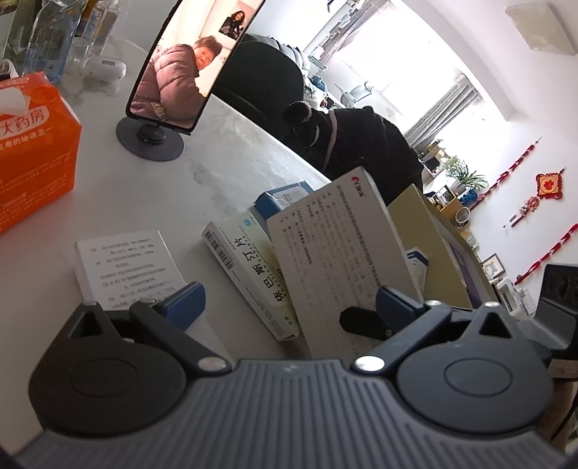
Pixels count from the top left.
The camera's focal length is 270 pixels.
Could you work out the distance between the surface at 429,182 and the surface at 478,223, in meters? That's roughly 1.4 m.
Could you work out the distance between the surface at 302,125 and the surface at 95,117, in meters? That's roughly 0.7 m.
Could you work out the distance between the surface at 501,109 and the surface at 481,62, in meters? That's roughly 0.8 m.
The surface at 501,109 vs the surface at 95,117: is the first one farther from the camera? yes
